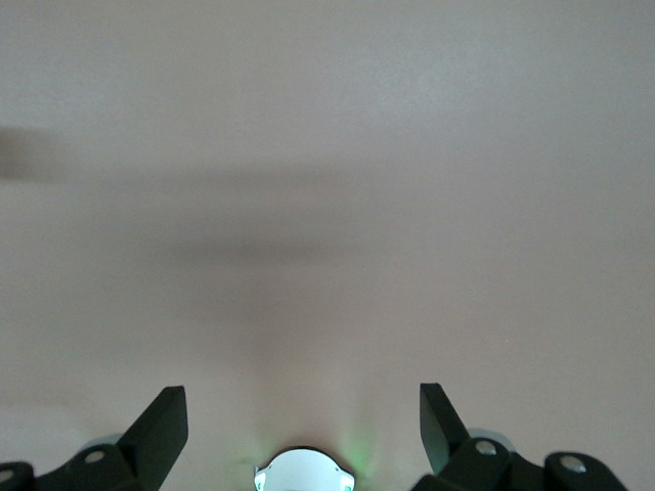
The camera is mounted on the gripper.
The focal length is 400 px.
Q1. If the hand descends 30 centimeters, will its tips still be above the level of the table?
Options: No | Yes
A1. Yes

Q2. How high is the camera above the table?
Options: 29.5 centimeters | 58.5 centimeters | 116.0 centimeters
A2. 58.5 centimeters

